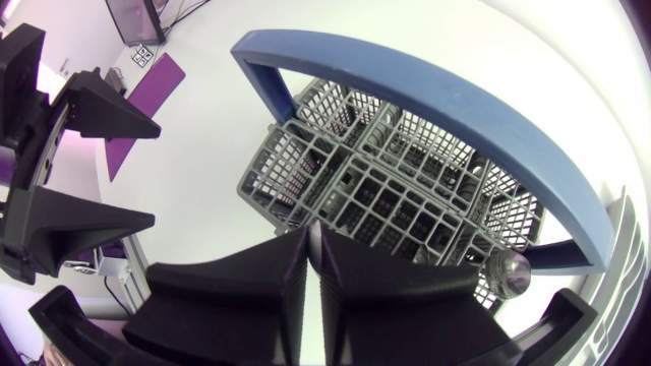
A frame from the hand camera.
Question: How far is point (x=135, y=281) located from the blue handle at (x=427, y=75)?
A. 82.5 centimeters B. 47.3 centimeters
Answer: B.

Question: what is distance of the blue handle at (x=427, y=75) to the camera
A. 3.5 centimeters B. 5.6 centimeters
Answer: B.

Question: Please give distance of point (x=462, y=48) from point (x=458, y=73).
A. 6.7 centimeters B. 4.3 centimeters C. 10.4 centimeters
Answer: A.

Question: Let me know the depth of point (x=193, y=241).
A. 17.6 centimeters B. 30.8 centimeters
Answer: B.

